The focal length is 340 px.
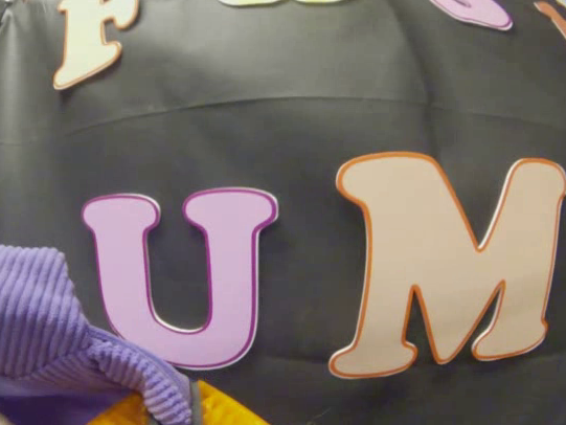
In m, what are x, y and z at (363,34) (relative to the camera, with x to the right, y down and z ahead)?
(0.144, -0.295, 0.422)

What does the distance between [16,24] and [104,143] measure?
63.6 cm

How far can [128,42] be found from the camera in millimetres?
487

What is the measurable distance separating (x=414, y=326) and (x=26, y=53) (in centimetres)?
96.8

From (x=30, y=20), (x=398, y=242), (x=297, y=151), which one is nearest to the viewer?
(x=398, y=242)

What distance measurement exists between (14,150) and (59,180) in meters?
0.161

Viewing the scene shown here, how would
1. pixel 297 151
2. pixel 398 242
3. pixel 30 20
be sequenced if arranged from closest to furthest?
1. pixel 398 242
2. pixel 297 151
3. pixel 30 20

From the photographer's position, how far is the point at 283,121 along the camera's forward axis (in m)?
0.417

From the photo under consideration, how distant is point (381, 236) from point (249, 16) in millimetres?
422

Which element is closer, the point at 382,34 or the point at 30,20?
the point at 382,34

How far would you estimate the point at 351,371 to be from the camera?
0.376m

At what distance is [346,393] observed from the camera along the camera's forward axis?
1.231 feet

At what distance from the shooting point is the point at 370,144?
1.288ft

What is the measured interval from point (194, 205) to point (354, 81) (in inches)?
11.29

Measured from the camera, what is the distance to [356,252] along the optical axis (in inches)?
15.15

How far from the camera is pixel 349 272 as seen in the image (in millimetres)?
384

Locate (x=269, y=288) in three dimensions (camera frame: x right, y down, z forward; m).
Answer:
(-0.014, 0.104, 0.399)

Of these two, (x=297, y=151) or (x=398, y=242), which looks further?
(x=297, y=151)

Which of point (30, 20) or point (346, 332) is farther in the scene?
point (30, 20)

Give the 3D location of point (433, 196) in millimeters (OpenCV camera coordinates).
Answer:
(176, -25, 356)

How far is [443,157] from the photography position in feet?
1.238

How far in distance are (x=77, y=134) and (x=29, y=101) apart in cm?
20.6

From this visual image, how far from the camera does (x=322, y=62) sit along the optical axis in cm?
42.0
